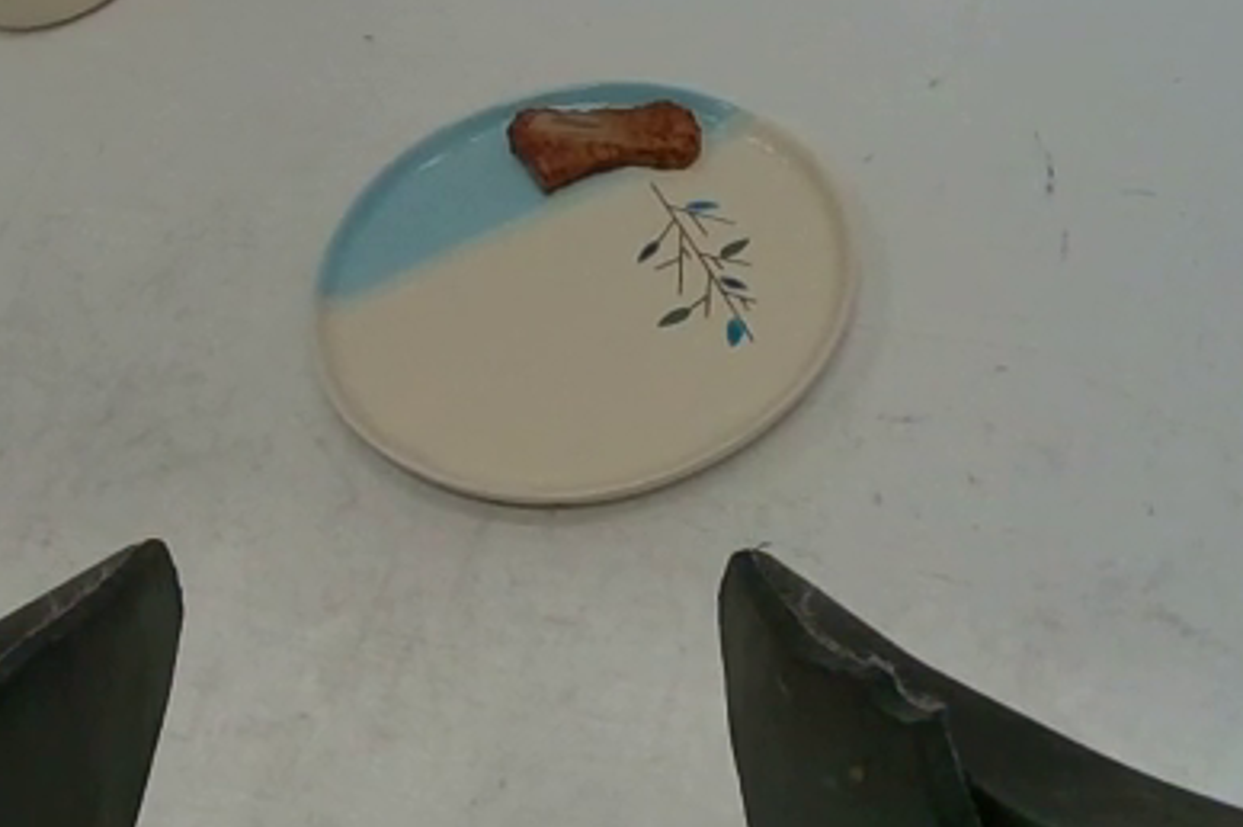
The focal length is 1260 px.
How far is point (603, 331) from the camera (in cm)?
46.4
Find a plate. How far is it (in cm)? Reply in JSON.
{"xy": [562, 341], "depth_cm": 46.6}
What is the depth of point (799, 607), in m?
0.12
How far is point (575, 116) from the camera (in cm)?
52.1
